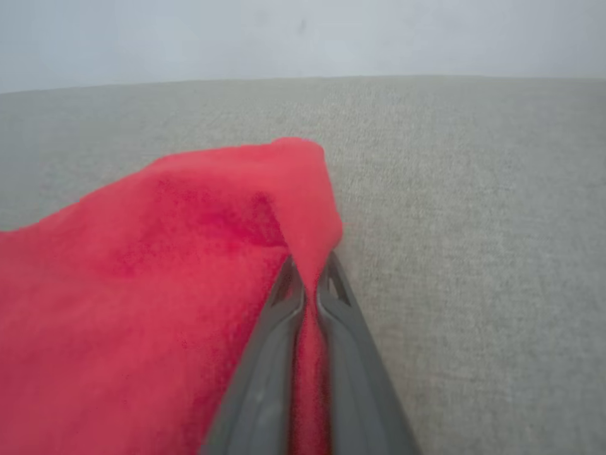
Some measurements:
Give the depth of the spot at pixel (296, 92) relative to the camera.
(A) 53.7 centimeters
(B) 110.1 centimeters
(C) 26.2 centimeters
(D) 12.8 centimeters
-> (C) 26.2 centimeters
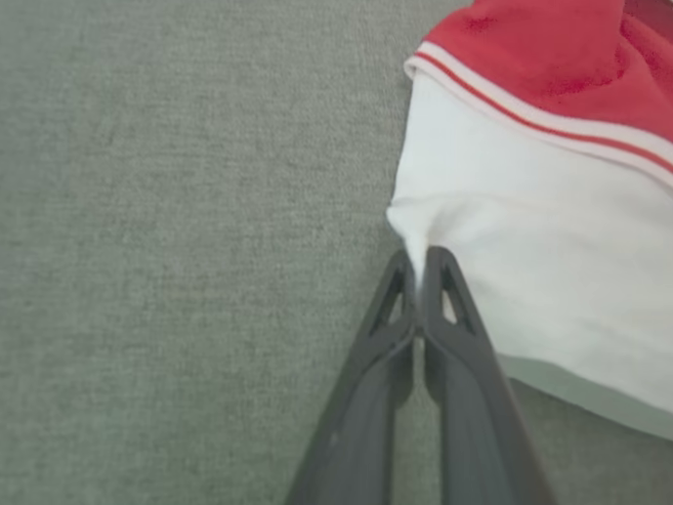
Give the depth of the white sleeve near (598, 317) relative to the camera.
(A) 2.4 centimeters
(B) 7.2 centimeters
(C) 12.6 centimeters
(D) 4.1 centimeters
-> (C) 12.6 centimeters
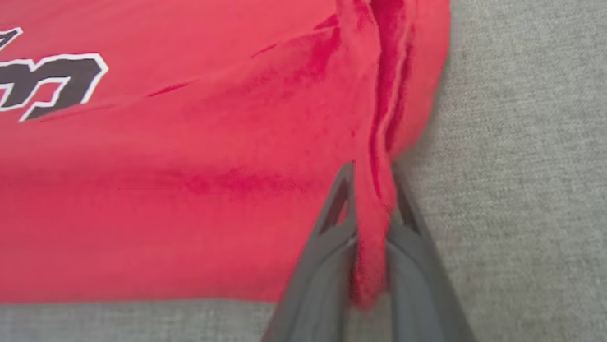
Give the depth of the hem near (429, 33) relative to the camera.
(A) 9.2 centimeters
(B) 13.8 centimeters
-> (B) 13.8 centimeters
